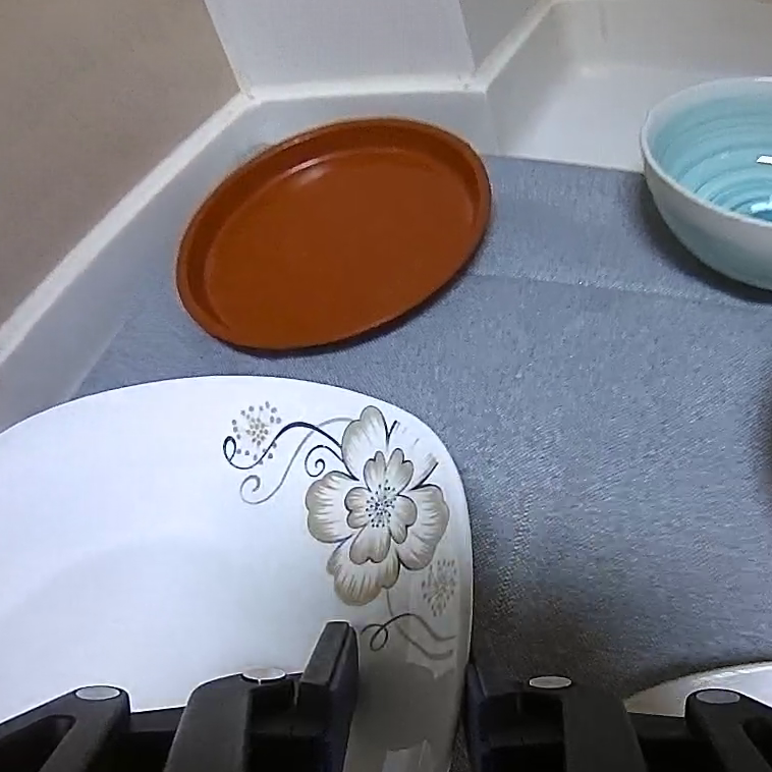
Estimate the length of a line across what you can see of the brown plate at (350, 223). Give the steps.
Actual span ≈ 15.2 cm
Edges: (182, 300), (483, 168)
Span in pixels = √((483 − 182)² + (300 − 168)²) = 329 px
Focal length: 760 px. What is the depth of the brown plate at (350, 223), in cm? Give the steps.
Depth = focal length × actual span ÷ span in pixels = 760 × 15.2 ÷ 329 = 35.1 cm
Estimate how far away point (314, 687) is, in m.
0.10
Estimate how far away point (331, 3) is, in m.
0.34
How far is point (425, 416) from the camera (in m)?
0.28
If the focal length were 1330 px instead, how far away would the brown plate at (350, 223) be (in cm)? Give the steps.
Depth = focal length × actual span ÷ span in pixels = 1330 × 15.2 ÷ 329 = 61.4 cm
